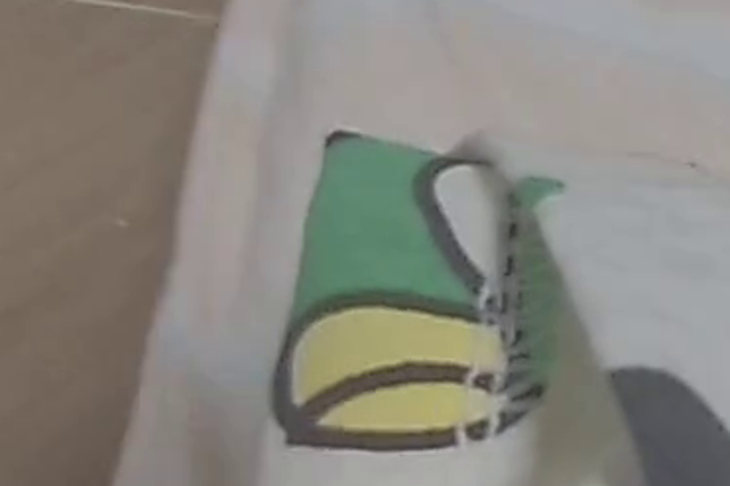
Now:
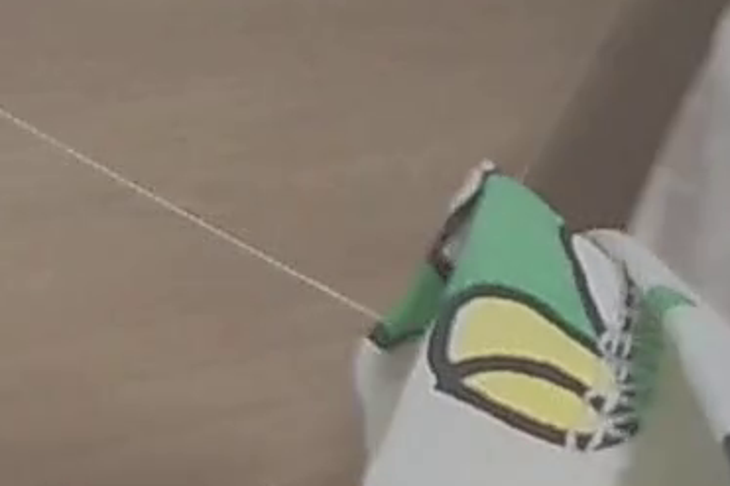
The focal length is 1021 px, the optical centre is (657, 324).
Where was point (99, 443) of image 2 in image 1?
out of view
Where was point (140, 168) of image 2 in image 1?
out of view
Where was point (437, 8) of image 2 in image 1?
out of view
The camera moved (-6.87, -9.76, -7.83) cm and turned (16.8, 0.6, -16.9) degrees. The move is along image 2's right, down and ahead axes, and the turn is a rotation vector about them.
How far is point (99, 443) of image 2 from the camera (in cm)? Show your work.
Match in image 1: out of view, so can't triangulate
Depth ≈ 60.3 cm
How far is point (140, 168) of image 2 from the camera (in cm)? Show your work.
Match in image 1: out of view, so can't triangulate
Depth ≈ 71.3 cm
